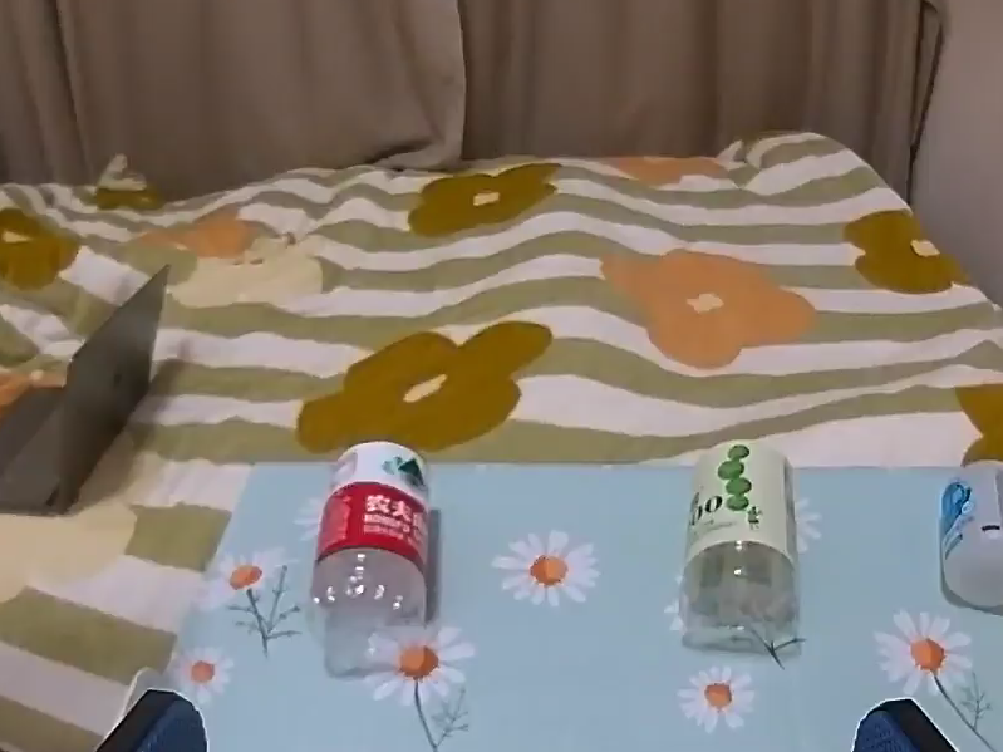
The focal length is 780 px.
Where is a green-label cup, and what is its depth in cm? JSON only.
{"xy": [738, 545], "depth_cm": 38.3}
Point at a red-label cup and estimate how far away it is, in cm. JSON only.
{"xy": [372, 559], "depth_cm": 39.2}
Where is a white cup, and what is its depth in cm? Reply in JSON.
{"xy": [987, 529], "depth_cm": 38.6}
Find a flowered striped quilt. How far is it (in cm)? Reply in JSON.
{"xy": [487, 300], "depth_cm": 100.4}
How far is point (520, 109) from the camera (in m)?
1.477
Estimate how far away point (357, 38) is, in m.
1.299
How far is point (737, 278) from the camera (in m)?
1.061
